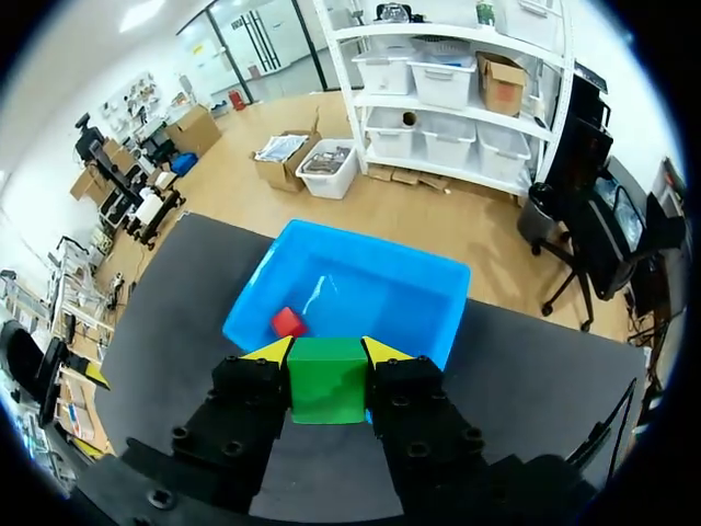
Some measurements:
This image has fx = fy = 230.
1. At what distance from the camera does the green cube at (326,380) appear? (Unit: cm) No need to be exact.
The depth is 9 cm.
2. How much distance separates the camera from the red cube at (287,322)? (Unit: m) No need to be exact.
It's roughly 0.26 m from the lens.
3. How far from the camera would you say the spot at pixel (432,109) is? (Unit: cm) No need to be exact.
The camera is 86 cm from the spot at pixel (432,109).
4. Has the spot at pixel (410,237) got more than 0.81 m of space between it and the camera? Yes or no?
yes
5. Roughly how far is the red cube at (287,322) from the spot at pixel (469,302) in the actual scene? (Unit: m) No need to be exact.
Just about 0.22 m.
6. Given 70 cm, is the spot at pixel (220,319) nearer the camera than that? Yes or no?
yes
